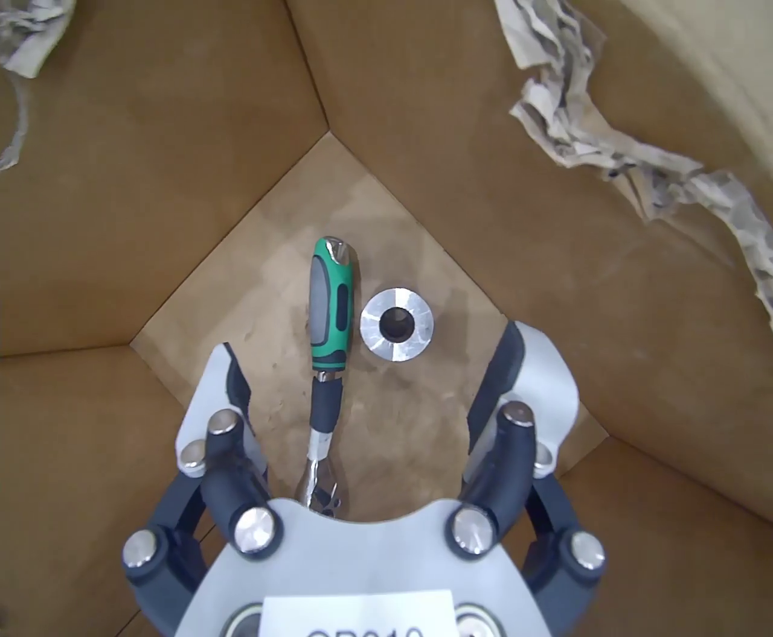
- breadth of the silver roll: 0.049 m.
